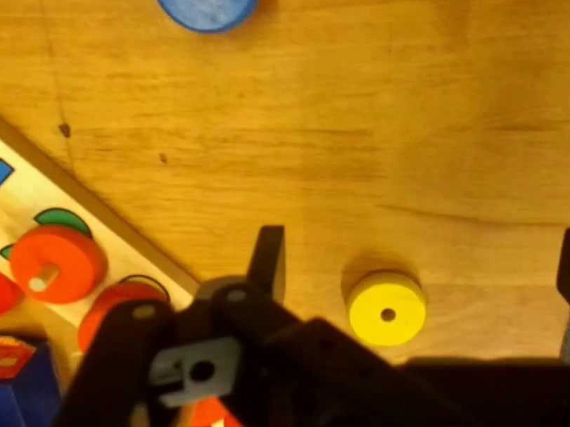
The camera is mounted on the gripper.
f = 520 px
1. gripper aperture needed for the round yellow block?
1.4 inches
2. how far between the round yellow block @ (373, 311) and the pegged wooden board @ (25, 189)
6.3 inches
